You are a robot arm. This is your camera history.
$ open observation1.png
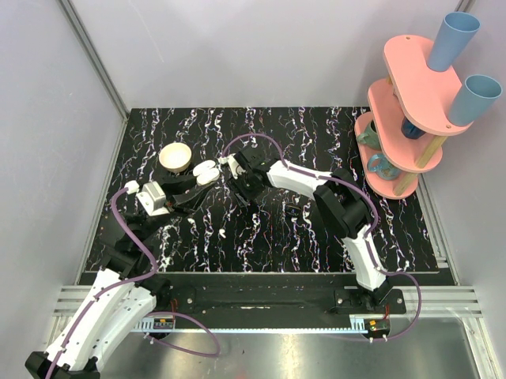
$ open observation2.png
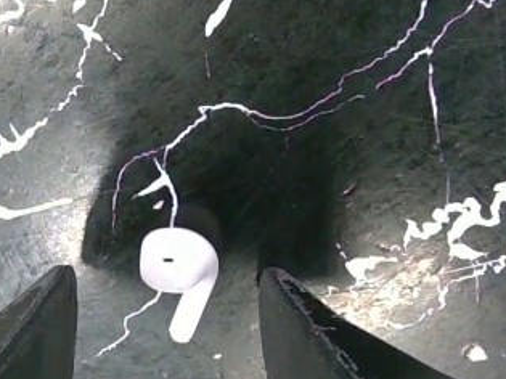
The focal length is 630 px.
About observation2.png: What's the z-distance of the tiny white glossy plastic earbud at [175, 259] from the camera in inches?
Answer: 5.5 inches.
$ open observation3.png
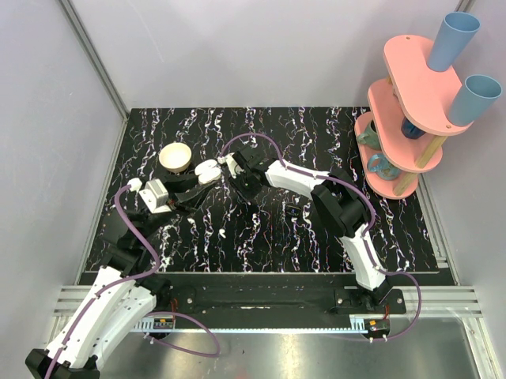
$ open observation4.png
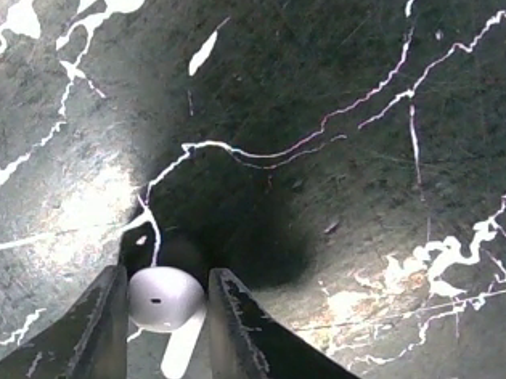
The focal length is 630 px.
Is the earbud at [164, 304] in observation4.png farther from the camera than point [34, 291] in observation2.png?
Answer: Yes.
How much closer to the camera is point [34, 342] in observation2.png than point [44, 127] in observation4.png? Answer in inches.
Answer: 1.5 inches.
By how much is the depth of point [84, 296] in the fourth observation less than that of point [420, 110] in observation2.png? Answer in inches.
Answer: 0.9 inches.
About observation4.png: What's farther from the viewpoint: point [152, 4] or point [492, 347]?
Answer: Point [492, 347].
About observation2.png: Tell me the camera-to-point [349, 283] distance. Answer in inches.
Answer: 6.1 inches.
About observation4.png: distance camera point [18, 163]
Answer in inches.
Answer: 5.6 inches.
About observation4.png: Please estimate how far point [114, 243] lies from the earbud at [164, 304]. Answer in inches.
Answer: 0.8 inches.
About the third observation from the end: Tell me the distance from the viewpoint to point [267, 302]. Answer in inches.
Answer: 5.2 inches.
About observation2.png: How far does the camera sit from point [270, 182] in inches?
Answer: 5.8 inches.
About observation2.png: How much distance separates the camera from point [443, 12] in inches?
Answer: 5.3 inches.
